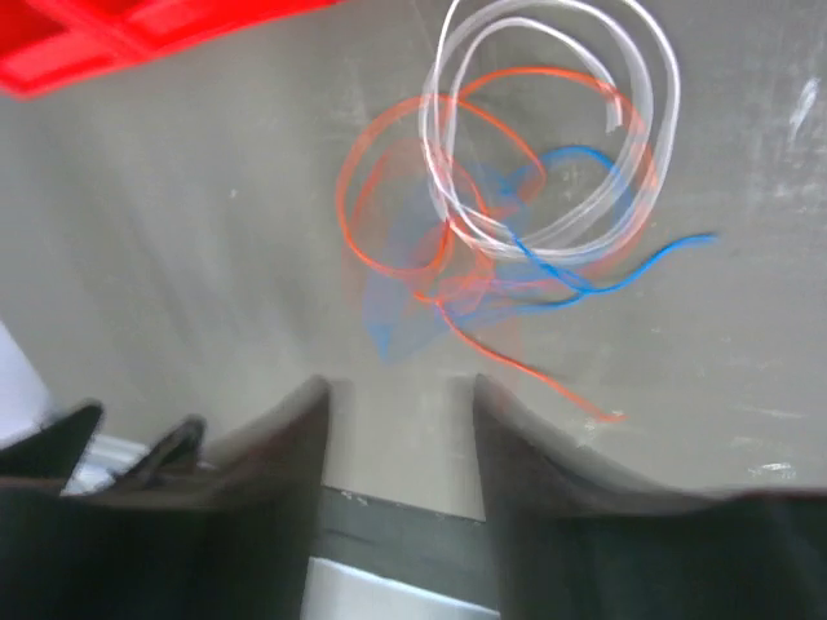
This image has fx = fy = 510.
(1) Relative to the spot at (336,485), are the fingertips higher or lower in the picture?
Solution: In the picture, the fingertips appear higher than the spot at (336,485).
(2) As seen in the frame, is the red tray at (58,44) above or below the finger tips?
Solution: In the frame, the red tray at (58,44) is above the finger tips.
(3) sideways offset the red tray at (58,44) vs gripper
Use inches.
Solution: 7.3 inches left, approximately.
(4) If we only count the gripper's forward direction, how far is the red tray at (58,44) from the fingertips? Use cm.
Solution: 20.3 centimeters or so.
